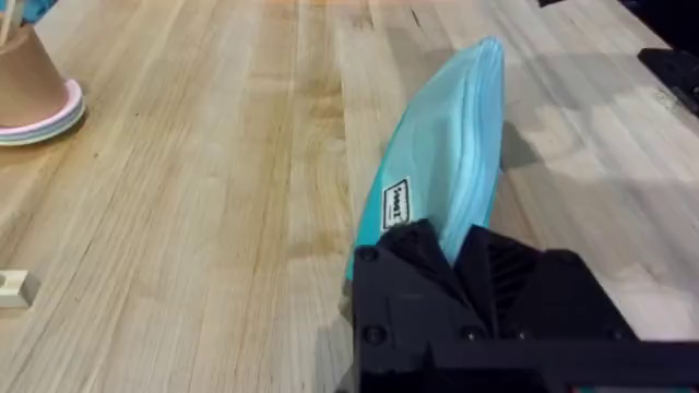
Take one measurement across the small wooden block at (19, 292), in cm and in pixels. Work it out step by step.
Real size ≈ 2.0 cm
Edge pixels: (19, 271), (19, 307)
Apparent size = 307 - 271 = 36 px
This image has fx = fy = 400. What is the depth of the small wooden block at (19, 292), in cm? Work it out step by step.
Distance from the camera = focal length × real size / apparent size = 400 × 2.0 / 36 = 22.2 cm
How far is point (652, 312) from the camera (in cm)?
26.0
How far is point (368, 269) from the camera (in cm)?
15.3
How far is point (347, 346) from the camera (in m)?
0.226
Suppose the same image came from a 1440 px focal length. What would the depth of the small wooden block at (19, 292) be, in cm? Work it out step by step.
Distance from the camera = focal length × real size / apparent size = 1440 × 2.0 / 36 = 80.0 cm
